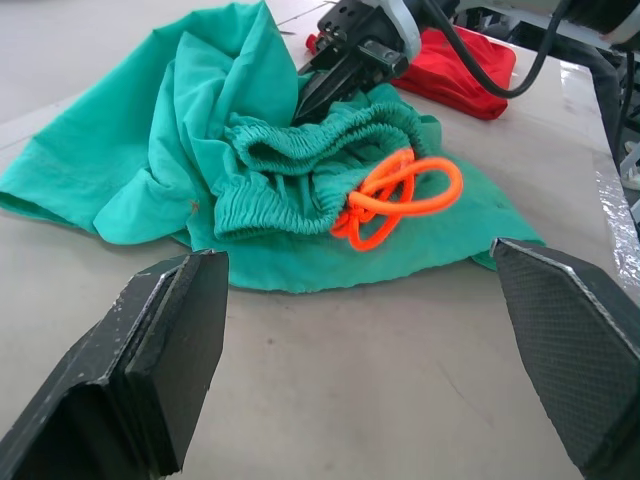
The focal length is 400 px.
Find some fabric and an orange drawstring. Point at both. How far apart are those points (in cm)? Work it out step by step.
Fabric: at (181, 149), depth ≈ 20.4 cm
Orange drawstring: at (398, 169), depth ≈ 18.2 cm
Gap in the image plane ≈ 10.9 cm
Depth gap = 20.4 − 18.2 = 2.2 cm
Straight-line distance = √(gap in the image plane² + depth gap²) = √(10.9² + 2.2²) = 11.1 cm
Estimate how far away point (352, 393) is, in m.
0.153
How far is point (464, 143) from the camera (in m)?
0.337
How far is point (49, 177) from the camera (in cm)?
18.6
